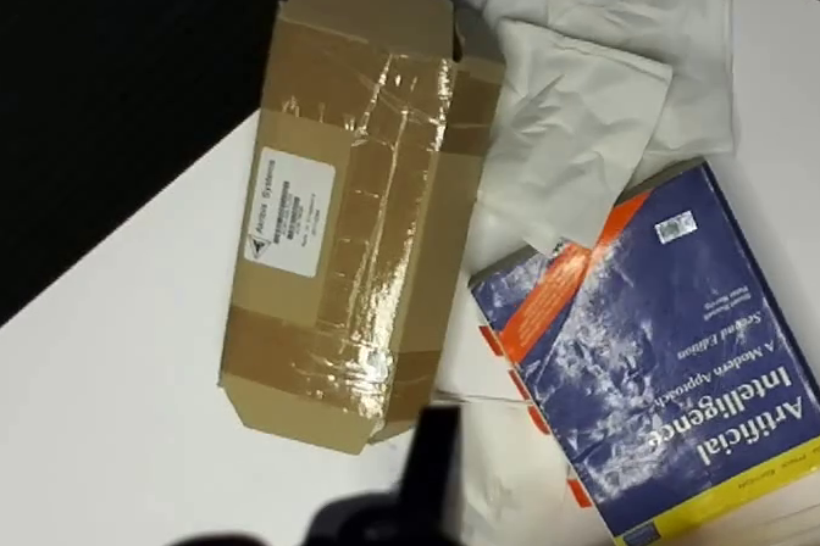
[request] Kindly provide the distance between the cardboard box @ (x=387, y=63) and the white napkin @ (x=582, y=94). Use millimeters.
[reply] 131
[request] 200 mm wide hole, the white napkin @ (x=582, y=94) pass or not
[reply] yep
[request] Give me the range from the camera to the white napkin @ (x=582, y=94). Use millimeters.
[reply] 599
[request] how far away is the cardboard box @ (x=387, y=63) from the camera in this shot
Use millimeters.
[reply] 554
